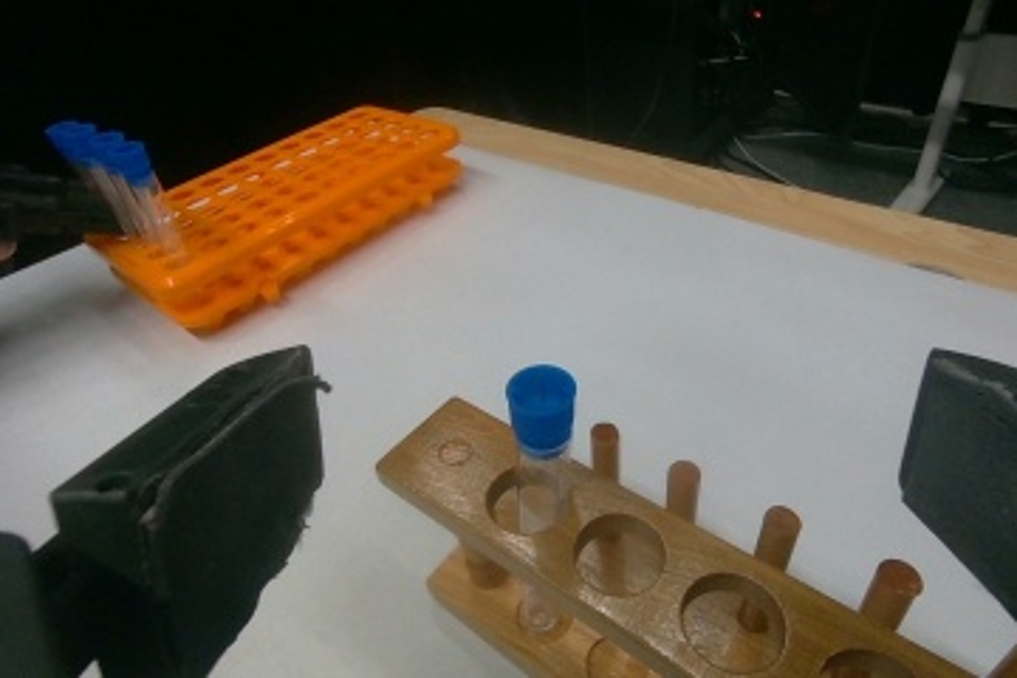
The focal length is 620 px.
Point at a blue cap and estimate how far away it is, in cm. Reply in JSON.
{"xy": [540, 388], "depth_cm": 14.6}
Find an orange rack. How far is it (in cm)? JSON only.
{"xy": [281, 210], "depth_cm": 40.1}
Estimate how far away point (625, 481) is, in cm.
27.0
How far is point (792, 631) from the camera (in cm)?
13.4
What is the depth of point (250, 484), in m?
0.069
